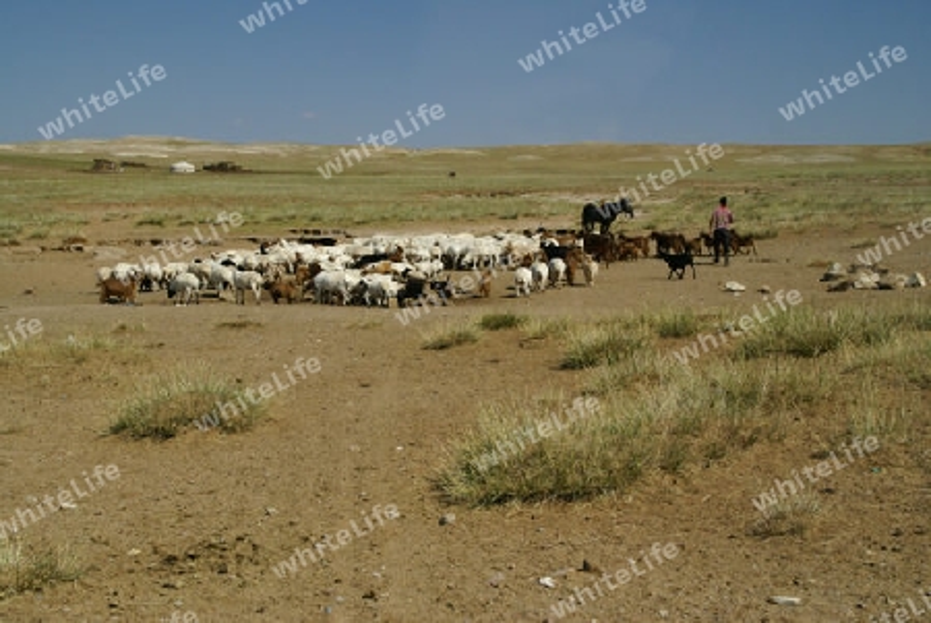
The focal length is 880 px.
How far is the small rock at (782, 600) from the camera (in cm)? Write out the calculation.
Opposite edges: (767, 599), (801, 601)
True span ≈ 18.6 cm
Span in pixels = sqrt((801 - 767)^2 + (601 - 599)^2) = 34 px
Distance from the camera = focal length * true span / span in pixels = 880 * 18.6 / 34 = 481.4 cm
